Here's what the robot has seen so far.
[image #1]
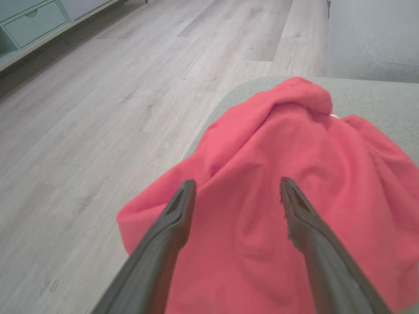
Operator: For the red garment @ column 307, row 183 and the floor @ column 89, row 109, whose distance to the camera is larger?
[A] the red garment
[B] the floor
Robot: B
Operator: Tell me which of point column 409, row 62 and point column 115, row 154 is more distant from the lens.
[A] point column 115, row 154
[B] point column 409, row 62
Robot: A
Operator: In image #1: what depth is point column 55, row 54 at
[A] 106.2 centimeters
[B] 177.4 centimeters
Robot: B
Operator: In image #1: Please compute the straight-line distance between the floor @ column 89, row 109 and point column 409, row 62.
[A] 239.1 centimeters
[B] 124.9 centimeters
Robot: B
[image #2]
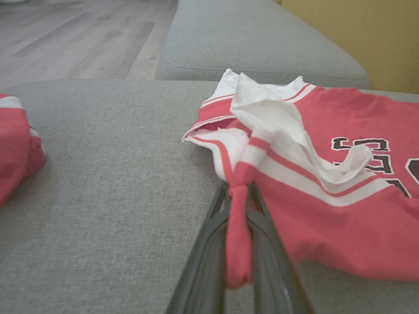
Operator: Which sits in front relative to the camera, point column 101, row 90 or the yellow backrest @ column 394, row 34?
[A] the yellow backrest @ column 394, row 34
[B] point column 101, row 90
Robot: B
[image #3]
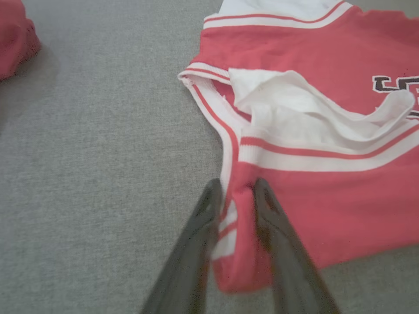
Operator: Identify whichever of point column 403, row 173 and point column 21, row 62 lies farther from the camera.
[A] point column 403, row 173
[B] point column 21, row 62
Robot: B
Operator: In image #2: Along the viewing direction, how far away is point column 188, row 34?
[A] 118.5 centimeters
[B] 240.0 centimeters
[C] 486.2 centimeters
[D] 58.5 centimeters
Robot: D
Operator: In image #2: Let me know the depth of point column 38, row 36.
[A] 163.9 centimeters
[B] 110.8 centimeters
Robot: A
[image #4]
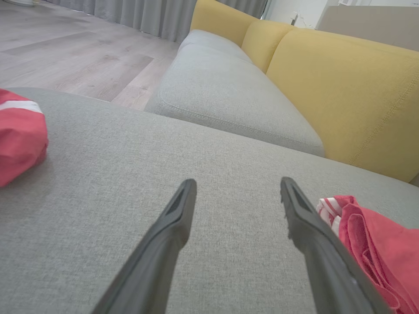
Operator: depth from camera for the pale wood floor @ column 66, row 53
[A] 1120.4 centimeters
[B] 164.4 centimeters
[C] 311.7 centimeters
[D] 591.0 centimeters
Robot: B
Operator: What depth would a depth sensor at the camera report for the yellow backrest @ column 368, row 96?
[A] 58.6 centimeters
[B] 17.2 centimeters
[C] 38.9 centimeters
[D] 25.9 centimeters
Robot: A
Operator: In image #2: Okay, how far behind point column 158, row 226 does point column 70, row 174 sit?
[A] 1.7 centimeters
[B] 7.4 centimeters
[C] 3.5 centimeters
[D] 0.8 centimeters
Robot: C
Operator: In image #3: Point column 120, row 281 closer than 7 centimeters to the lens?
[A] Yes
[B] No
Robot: B
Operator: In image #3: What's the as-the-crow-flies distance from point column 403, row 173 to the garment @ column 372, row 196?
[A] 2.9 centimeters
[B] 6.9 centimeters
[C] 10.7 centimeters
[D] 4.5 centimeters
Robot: A
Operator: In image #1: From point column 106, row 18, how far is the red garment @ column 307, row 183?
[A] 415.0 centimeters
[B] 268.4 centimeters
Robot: B
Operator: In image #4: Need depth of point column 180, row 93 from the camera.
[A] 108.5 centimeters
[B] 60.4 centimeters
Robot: B
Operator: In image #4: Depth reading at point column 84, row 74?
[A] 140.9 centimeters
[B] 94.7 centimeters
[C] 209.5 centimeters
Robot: A
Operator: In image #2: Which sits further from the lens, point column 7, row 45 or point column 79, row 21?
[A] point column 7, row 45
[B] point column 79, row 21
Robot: B
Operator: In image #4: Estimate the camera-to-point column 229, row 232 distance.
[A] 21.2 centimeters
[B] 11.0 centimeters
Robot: A
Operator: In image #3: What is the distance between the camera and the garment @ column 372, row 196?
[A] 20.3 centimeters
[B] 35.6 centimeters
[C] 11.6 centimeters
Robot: C
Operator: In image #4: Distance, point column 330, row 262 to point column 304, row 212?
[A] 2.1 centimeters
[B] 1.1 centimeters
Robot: A
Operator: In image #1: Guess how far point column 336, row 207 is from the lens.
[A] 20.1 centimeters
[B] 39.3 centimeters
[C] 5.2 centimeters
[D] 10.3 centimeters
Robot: D
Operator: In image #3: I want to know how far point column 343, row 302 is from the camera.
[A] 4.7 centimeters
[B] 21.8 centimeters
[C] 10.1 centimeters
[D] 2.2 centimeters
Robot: C
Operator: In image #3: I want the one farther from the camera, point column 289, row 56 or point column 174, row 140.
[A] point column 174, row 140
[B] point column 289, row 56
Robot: B
